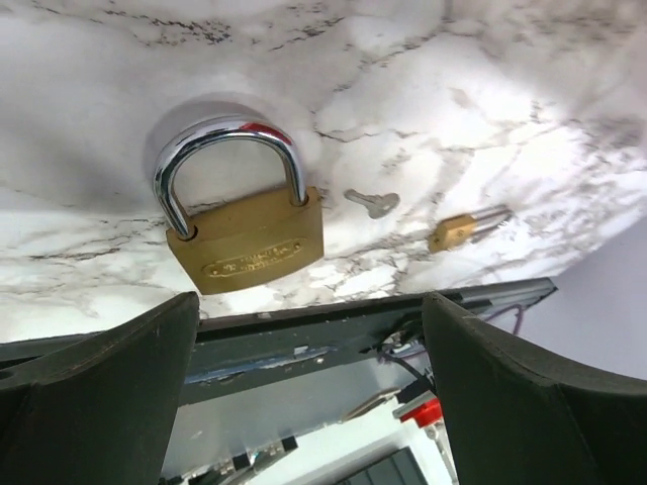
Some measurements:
**Do you need to move left to be aligned with the brass padlock at (255, 239)? True or false?**
true

**Tell me the sideways offset of the key at (378, 206) relative to the end effector. In inches, please. Count left as positive.**
-1.4

**How far should the end effector advance along its axis to be level with the brass padlock at (255, 239)? In inches, please.**
1.2

